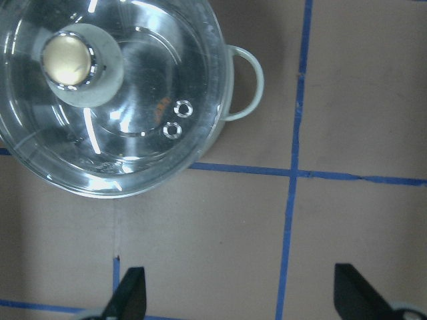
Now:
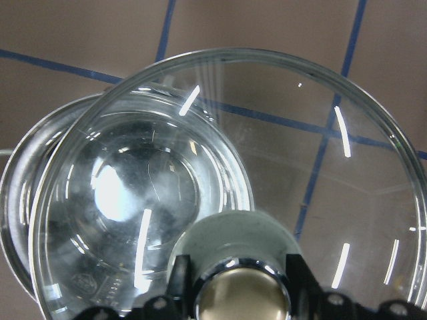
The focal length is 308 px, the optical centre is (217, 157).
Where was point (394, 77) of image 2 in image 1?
out of view
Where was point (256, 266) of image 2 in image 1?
moved
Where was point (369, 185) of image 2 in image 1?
[368, 40]
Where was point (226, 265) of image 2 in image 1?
moved
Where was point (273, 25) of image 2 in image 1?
out of view
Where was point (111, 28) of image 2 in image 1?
out of view
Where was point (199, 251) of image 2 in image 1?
moved
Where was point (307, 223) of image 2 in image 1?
[308, 93]
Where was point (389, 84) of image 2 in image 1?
out of view
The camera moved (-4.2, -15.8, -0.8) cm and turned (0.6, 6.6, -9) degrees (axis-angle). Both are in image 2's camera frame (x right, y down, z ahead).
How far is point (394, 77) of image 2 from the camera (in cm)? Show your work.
Match in image 1: out of view, so can't triangulate
Depth by eye ≈ 41.3 cm
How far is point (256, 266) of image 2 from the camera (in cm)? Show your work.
Match in image 1: it moved, so can't triangulate
Depth by eye ≈ 13.1 cm
